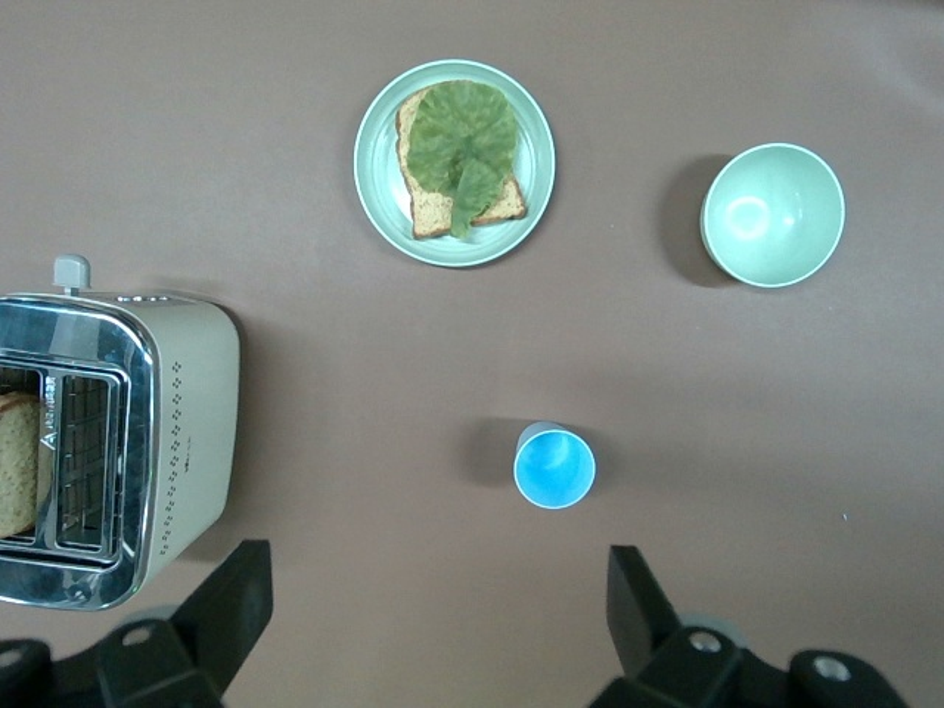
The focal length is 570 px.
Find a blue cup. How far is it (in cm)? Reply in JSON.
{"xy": [555, 465], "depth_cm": 59.5}
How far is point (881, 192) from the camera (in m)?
0.594
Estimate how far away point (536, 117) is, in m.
0.563
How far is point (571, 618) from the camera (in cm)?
64.9
